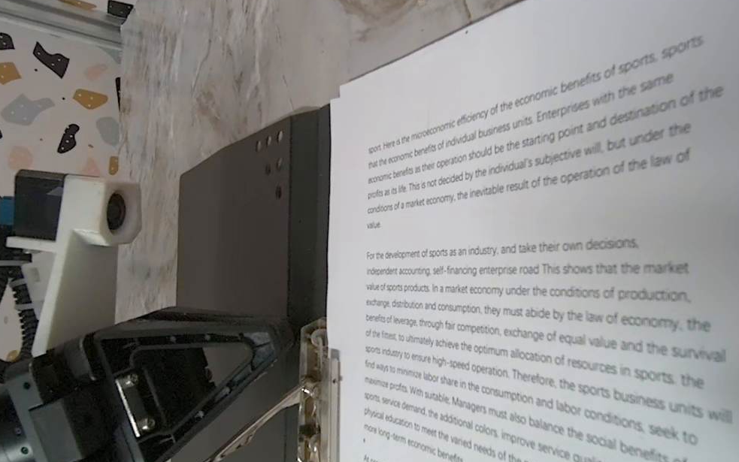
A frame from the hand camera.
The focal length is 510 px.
the surface at (2,56) vs the surface at (692,138), which is further away
=> The surface at (2,56).
Estimate the distance from the camera to the surface at (58,4).
=> 29.4 inches.
how far is it the surface at (708,188) to the surface at (538,461)
=> 3.5 inches.
